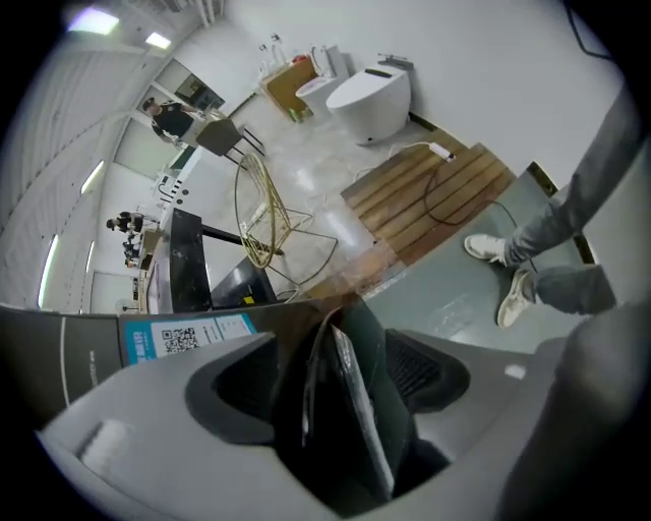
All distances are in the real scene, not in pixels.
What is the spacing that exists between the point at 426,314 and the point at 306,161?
1.587 m

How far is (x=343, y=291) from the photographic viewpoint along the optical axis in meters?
0.711

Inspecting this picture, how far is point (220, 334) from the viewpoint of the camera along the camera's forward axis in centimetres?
10.7

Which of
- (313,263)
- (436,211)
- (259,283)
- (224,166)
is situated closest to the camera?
(436,211)

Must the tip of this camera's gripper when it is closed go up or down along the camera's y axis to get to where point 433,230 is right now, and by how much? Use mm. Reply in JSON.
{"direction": "up", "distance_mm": 193}

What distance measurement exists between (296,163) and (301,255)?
1003 millimetres

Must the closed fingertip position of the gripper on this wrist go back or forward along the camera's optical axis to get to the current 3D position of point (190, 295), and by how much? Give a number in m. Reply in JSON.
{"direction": "forward", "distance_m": 0.291}

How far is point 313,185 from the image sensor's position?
127.5 centimetres

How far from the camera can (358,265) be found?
70.8 cm

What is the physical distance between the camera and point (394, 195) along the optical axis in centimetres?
82.6

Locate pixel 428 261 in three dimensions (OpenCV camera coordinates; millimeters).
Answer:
(427, 14, 591)

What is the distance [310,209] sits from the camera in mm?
1238

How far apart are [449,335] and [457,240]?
0.407m

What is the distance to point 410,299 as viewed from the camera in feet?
1.945

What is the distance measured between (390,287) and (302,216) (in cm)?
92.5

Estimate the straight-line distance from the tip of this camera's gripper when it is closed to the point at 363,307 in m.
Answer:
0.532

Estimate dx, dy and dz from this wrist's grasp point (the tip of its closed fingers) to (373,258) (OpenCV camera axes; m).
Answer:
(0.196, -0.048, 0.576)

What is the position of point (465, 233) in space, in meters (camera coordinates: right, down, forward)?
(0.602, -0.107, 0.542)

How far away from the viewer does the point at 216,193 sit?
194.1cm

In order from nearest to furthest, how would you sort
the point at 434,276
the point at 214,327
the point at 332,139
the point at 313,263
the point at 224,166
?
the point at 214,327 → the point at 434,276 → the point at 313,263 → the point at 332,139 → the point at 224,166

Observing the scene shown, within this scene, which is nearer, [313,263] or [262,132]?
[313,263]

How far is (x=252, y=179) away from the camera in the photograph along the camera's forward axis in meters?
1.658

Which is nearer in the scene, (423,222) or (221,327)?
(221,327)

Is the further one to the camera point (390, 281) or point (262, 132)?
point (262, 132)

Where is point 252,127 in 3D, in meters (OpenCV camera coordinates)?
(-1.389, -2.365, 2.104)

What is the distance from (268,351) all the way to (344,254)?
997 mm

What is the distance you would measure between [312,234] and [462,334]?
3.619 feet
